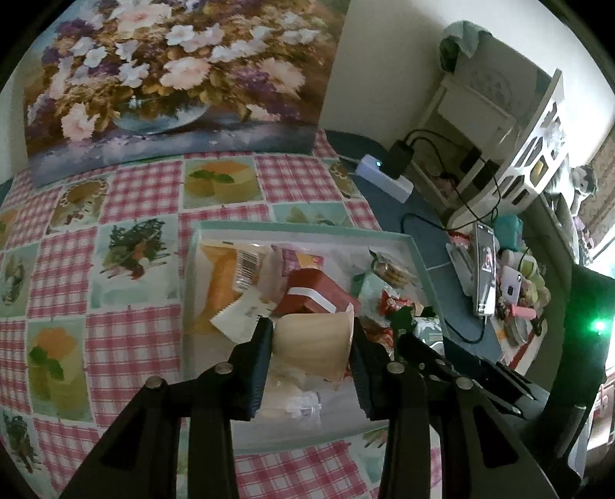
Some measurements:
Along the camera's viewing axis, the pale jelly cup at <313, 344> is 0.106 m out.
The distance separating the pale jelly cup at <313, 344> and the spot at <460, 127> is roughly 0.568 m.
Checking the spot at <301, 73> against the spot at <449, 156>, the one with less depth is the spot at <301, 73>.
